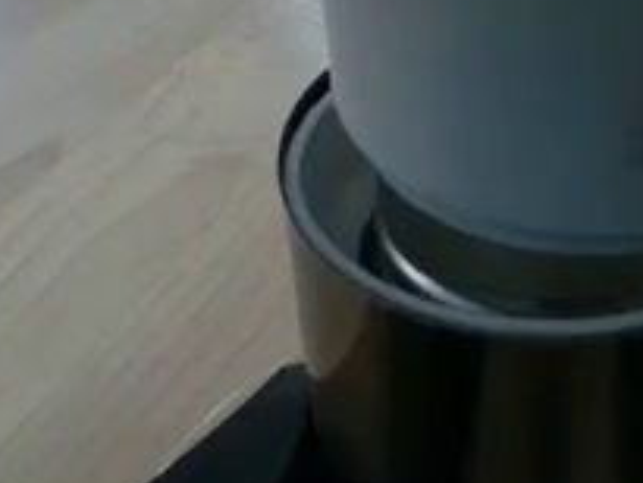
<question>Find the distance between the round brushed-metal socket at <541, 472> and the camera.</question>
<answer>Approximately 7.3 cm.</answer>
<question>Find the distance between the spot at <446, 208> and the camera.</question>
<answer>Approximately 6.6 cm.</answer>
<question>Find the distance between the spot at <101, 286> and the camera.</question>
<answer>Approximately 18.5 cm.</answer>
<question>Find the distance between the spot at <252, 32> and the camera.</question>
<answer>Approximately 25.6 cm.</answer>
